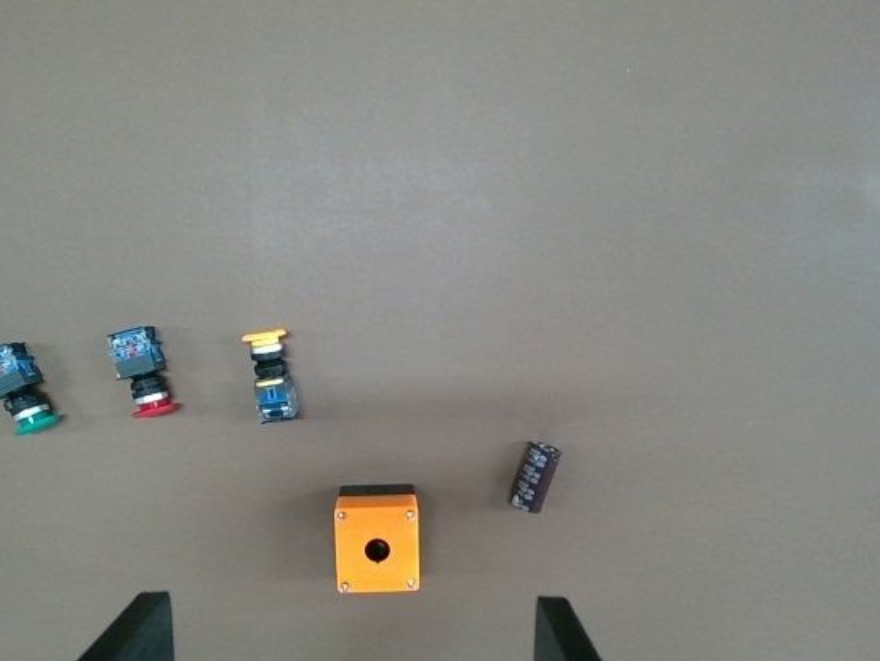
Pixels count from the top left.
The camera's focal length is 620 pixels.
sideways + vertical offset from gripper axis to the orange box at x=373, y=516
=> The in-plane displacement from the gripper axis to the orange box at x=373, y=516 amounts to 0.009m to the left and 0.094m down.
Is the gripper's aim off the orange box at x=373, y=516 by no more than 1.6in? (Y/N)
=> N
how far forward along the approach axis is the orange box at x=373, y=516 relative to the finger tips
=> The orange box at x=373, y=516 lies ahead of the gripper tips, along the gripper axis, by 0.362m.
